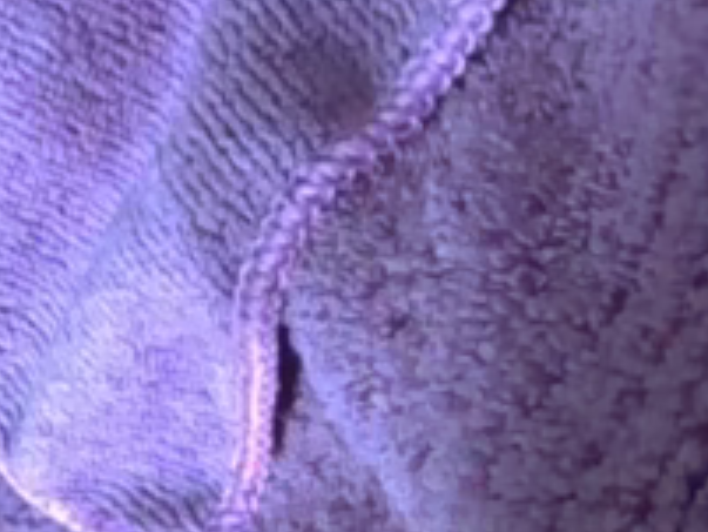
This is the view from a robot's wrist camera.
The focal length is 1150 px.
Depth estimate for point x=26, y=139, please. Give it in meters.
It's 0.164 meters away.
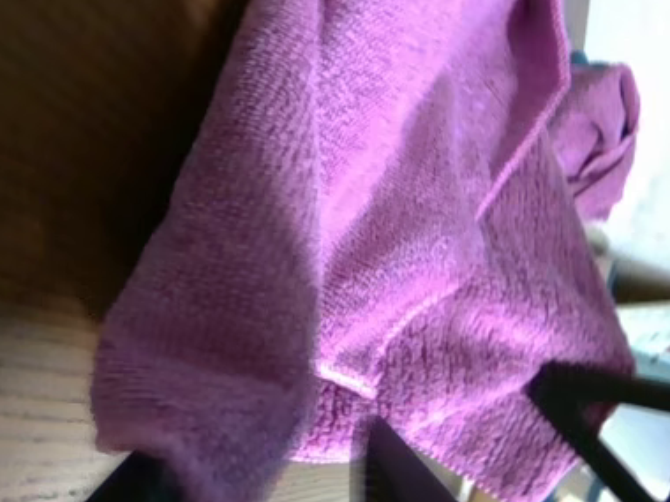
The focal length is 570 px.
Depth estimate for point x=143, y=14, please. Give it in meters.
It's 0.103 meters away.
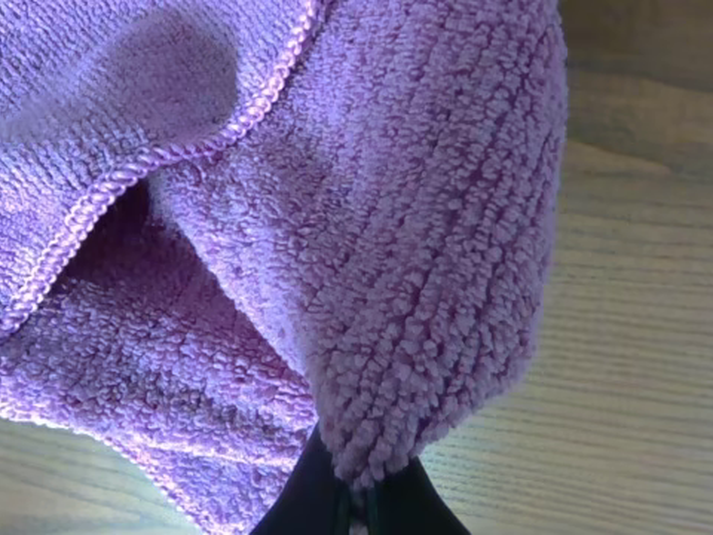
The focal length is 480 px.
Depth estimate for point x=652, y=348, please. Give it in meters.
It's 0.160 meters away.
